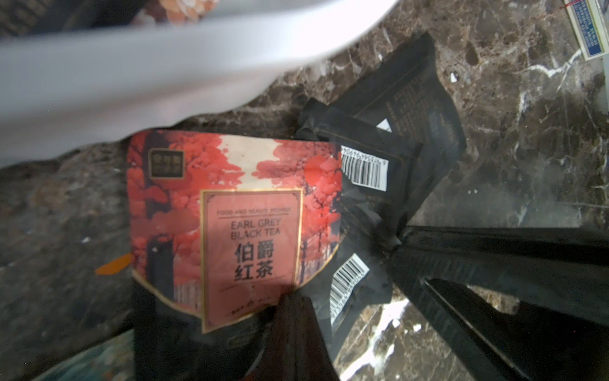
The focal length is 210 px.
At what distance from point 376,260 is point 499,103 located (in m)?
0.169

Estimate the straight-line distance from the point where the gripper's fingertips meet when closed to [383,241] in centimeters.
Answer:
5.1

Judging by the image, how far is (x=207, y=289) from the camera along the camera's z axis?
7.6cm

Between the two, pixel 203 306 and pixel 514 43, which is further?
pixel 514 43

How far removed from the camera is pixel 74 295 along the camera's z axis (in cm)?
6.8

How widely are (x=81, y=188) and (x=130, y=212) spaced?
0.018 metres

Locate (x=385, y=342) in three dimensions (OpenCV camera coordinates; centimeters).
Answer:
(5.0, 8.5, 12.3)

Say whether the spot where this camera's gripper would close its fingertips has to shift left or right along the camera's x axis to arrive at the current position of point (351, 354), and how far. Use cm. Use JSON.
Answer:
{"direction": "right", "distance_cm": 2.8}

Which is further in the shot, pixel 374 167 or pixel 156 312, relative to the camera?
pixel 374 167

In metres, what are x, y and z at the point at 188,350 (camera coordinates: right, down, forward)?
(-0.039, 0.055, 0.075)

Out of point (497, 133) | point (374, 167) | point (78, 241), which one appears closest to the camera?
point (78, 241)

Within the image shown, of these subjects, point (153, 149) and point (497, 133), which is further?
point (497, 133)

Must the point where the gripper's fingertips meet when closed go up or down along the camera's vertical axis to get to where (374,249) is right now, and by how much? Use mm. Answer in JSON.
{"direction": "up", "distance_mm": 20}

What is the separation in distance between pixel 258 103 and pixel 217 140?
2.9 cm

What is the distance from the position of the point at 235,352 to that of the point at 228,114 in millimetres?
88

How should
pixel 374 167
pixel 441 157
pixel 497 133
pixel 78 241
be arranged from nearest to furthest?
pixel 78 241 → pixel 374 167 → pixel 441 157 → pixel 497 133

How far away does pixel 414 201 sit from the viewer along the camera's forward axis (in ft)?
0.420

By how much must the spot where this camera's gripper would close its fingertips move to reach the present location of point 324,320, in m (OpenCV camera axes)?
(0.011, 0.008, 0.003)

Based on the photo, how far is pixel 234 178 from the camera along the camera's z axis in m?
0.077

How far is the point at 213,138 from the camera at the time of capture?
7.4 cm

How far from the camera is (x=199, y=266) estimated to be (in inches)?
2.92

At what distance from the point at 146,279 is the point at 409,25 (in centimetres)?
18.0

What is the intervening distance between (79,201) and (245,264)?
57 mm

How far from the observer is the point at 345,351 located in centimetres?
11.1

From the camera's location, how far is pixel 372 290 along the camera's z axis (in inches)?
4.43

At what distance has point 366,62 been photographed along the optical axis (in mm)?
118

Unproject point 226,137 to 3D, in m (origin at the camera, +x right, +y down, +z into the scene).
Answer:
(-0.026, -0.016, 0.076)
